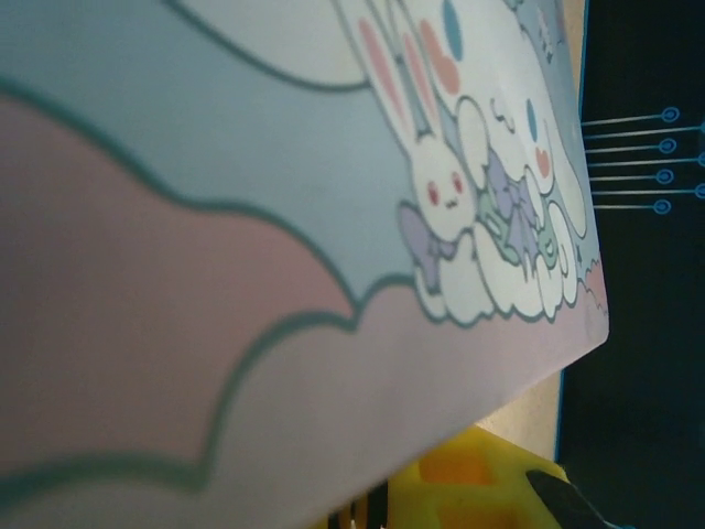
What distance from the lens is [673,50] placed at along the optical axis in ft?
1.680

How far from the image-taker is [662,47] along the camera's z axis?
0.518 metres

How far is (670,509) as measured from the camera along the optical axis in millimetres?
537

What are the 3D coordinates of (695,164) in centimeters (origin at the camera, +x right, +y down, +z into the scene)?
(40.9, -11.8, 50.5)

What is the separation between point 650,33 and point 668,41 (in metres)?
0.023

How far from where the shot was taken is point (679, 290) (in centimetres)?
52.0

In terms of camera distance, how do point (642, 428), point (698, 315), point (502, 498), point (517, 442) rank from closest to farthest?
point (502, 498), point (517, 442), point (698, 315), point (642, 428)

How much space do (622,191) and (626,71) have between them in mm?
153

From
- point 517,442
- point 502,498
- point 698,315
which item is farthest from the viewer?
point 698,315

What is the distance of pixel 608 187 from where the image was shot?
0.560m

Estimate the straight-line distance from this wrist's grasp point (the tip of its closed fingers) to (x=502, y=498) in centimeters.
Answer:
4.1

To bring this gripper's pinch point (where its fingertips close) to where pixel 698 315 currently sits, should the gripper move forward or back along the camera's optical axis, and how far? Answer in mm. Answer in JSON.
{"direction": "forward", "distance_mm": 416}

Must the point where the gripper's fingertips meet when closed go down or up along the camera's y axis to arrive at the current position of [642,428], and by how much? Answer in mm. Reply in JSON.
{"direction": "down", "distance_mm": 179}

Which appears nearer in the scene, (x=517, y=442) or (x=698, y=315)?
(x=517, y=442)

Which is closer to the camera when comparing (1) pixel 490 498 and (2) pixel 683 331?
(1) pixel 490 498

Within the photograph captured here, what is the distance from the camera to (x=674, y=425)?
0.529 meters

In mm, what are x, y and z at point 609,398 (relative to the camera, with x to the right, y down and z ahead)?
(346, 181, 571)

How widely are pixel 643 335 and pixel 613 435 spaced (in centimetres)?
14.4

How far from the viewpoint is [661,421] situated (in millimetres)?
538

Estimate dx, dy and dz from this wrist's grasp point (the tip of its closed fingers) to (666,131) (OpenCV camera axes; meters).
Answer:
(0.384, -0.196, 0.426)

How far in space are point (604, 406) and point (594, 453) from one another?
0.070 m

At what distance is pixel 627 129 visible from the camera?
1.788 feet

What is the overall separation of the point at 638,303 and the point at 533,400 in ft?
0.723

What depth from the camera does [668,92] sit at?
20.35 inches

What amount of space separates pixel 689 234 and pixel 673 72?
197mm

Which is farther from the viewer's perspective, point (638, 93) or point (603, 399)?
point (603, 399)

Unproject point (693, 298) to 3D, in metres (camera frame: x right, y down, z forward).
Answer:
(0.411, 0.041, 0.512)
